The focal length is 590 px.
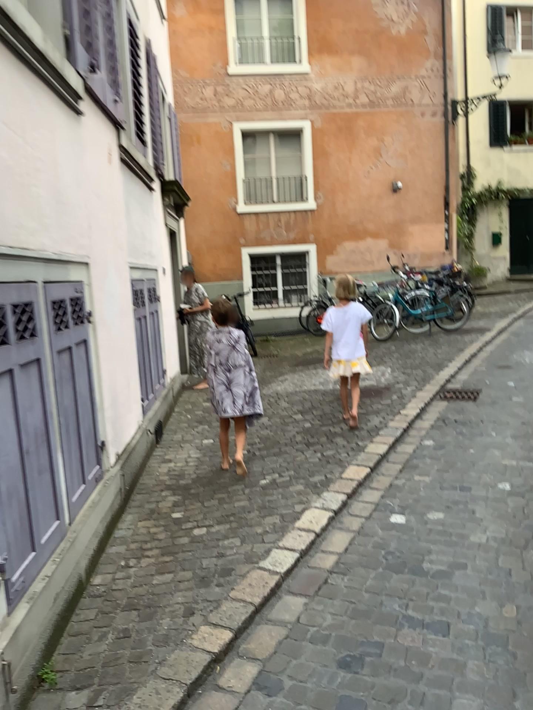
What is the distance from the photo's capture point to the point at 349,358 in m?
4.97

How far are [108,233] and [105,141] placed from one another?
63cm

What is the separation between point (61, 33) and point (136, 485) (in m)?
2.79

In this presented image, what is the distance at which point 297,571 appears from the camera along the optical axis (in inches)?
110

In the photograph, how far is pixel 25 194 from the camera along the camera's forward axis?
2406 mm

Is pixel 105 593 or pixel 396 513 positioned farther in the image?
pixel 396 513

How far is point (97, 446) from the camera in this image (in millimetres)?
3402

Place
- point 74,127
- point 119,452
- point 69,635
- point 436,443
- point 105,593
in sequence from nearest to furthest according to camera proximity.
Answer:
1. point 69,635
2. point 105,593
3. point 74,127
4. point 119,452
5. point 436,443

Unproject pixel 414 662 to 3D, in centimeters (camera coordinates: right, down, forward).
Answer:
(53, 112, 215)

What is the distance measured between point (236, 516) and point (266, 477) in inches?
24.1

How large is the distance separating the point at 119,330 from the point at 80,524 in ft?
5.49

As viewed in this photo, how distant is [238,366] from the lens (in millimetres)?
4047

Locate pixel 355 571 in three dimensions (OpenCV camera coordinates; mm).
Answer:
(407, 1015, 2754)

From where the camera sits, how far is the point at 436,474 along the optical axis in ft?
12.6

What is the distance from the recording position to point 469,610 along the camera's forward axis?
2.43m

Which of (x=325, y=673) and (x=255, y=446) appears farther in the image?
(x=255, y=446)

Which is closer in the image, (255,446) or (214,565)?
(214,565)

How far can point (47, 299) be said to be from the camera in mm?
2688

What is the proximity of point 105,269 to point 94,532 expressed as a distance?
1655mm

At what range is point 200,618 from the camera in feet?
7.99

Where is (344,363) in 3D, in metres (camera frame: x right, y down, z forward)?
(0.64, 0.09, 4.96)

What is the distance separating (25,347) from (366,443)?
9.02ft

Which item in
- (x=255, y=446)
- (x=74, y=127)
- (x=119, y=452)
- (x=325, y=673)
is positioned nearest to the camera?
(x=325, y=673)
